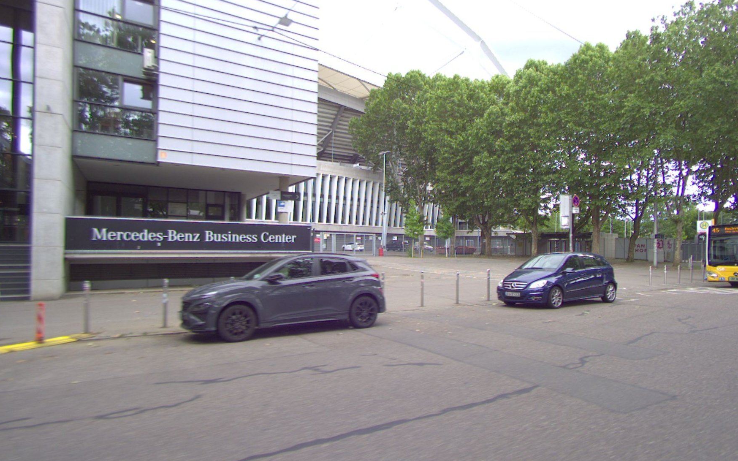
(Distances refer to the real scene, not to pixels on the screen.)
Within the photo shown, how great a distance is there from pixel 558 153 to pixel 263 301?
123ft

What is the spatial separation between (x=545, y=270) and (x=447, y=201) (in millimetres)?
50210

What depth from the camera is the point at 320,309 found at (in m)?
8.26

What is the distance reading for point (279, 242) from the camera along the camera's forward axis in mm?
16215

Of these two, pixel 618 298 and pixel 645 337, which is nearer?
pixel 645 337

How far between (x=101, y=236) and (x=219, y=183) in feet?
24.2

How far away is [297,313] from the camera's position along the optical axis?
316 inches

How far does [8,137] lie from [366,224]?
55.7m

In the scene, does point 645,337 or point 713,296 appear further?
point 713,296

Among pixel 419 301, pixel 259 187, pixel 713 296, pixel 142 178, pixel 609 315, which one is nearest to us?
pixel 609 315

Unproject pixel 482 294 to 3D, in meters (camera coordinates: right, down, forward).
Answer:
(4.04, 2.17, 14.67)

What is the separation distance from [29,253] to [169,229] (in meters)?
4.54

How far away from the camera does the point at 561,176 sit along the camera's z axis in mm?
38877

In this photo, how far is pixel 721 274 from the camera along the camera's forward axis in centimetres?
1943

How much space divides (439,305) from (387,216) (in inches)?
2659

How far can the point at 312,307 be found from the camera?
809cm

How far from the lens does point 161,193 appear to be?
23004mm

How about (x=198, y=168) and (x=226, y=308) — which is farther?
(x=198, y=168)

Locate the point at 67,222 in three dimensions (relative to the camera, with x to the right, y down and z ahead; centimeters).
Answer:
(-925, -24, 1288)

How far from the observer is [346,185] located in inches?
2827

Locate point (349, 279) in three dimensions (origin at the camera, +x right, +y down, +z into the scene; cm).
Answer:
(-39, 97, 861)

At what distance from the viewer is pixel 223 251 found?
15097 millimetres

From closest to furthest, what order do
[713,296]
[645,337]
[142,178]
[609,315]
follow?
1. [645,337]
2. [609,315]
3. [713,296]
4. [142,178]
